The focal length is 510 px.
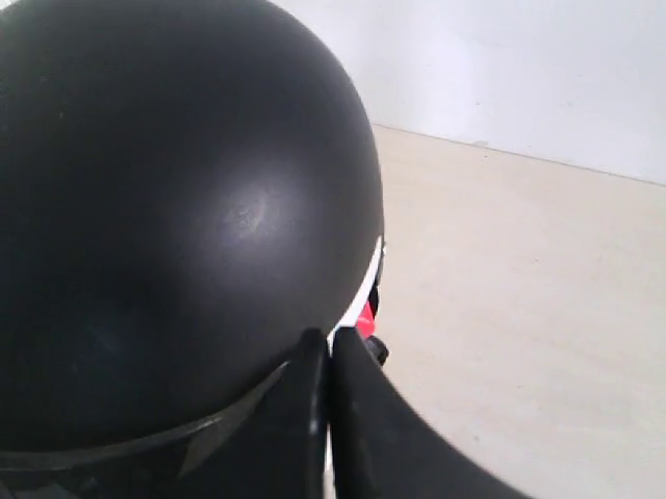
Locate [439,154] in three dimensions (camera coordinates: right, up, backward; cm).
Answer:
(14.7, 10.1, -70.0)

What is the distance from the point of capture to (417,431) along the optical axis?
0.249 feet

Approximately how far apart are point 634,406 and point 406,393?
0.656 ft

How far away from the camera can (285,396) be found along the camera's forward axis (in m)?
0.086

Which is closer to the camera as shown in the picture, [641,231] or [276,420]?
[276,420]

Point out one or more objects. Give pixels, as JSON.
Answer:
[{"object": "dome", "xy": [178, 230]}]

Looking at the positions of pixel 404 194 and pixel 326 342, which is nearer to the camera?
pixel 326 342

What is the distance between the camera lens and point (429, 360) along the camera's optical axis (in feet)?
1.692

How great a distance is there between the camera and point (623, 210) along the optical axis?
1.952ft

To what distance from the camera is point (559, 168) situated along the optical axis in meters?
0.650

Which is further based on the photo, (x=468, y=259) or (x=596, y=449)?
(x=468, y=259)

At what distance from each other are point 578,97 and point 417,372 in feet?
1.140

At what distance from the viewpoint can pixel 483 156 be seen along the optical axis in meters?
0.685

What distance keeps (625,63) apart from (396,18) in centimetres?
24.6

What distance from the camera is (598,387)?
475mm

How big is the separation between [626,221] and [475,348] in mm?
239

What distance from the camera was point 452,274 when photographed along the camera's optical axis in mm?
575

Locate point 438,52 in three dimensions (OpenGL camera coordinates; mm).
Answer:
(126, 207, -608)
